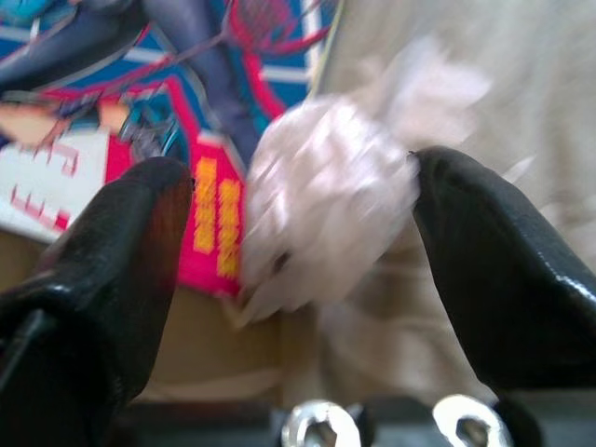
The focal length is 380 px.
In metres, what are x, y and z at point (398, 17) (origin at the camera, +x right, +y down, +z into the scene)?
(0.032, -0.062, 0.112)

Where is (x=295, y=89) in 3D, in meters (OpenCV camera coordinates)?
(0.001, -0.042, 0.119)

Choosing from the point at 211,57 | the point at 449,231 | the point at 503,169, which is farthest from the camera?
the point at 211,57

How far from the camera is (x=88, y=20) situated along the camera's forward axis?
0.136 metres

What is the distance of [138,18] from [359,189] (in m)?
0.106

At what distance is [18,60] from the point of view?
0.140 metres

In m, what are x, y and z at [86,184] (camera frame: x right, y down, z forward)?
(-0.069, -0.012, 0.124)

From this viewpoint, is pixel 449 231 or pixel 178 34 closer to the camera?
pixel 449 231

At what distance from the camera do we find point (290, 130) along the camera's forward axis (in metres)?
0.093

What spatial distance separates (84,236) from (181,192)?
1.18 inches

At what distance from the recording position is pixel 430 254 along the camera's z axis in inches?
3.48

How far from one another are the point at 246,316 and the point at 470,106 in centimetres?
8.7

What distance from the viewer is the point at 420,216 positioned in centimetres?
9.3

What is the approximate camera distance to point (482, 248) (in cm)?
6.7

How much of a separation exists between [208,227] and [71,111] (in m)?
0.069

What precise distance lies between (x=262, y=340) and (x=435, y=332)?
0.156 feet

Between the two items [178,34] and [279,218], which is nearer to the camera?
[279,218]

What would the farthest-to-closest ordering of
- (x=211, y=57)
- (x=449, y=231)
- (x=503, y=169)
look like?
(x=211, y=57) → (x=503, y=169) → (x=449, y=231)

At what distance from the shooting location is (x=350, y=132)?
91mm

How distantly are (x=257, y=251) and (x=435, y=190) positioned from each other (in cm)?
4.4

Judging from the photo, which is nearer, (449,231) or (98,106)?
(449,231)

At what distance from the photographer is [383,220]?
0.088 metres

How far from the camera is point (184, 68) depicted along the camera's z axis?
0.412 ft
